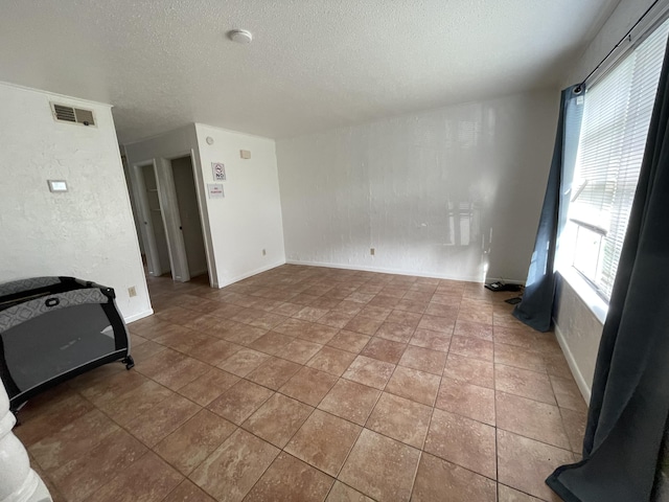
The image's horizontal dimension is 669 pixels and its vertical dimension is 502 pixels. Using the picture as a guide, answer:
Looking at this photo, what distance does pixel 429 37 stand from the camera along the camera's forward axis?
1891mm

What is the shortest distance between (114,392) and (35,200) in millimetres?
1860

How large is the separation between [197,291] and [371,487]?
365 centimetres

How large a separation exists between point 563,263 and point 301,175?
13.0 feet

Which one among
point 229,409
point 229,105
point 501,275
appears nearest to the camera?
point 229,409

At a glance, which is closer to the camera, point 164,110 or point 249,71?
point 249,71

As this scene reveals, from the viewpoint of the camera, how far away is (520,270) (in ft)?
11.8

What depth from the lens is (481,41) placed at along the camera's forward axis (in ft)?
6.49

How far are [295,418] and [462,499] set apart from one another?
3.06 ft

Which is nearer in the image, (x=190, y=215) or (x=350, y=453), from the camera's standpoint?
(x=350, y=453)

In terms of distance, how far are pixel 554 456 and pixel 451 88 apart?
10.6ft

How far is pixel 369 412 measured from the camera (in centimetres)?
167

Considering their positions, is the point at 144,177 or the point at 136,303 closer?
the point at 136,303

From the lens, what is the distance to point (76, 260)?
2662mm

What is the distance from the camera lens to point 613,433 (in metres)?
1.07

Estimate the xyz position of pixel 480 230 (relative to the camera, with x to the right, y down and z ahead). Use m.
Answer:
(2.01, -0.28, 3.70)

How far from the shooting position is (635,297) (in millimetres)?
998

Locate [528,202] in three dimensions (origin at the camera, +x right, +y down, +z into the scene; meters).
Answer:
(2.46, -0.62, 3.40)

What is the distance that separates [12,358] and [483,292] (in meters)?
4.31

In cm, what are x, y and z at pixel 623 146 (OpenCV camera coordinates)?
(169, -61, 157)

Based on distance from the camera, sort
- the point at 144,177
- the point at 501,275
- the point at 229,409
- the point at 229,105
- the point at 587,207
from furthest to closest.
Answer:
the point at 144,177, the point at 501,275, the point at 229,105, the point at 587,207, the point at 229,409

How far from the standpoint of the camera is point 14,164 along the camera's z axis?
2.26 meters

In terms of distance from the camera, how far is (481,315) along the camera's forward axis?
2.85 metres
